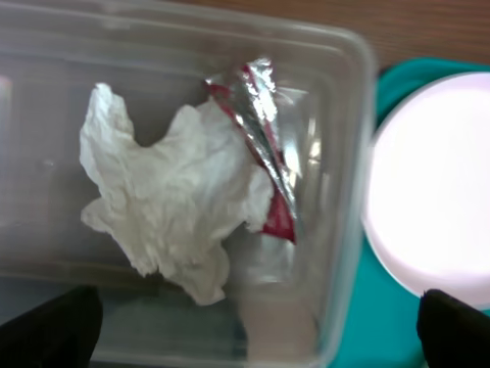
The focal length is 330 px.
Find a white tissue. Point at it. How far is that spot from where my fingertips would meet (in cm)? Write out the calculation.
Where the fingertips would meet: at (257, 302), depth ~ 9.5 cm
White tissue: at (186, 187), depth ~ 24.5 cm
Ahead = object depth - fingertip depth = 24.5 - 9.5 = 15.0 cm
Right of the fingertips ~ -5.4 cm
Down from the fingertips ~ -3.2 cm
Straight-line distance = sqrt(ahead**2 + right**2 + down**2) = sqrt(15.0**2 + (-5.4)**2 + (-3.2)**2) = 16.3 cm
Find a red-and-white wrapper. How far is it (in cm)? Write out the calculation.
Location: (243, 91)
Edge pixels: (237, 70), (295, 221)
Size in pixels = sqrt((295 - 237)**2 + (221 - 70)**2) = 162 px
Physical size ~ 10.7 cm
Distance = focal length * physical size / size in pixels = 330 * 10.7 / 162 = 21.8 cm
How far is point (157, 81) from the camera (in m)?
0.259
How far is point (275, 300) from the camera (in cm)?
28.5
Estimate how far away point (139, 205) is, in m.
0.241
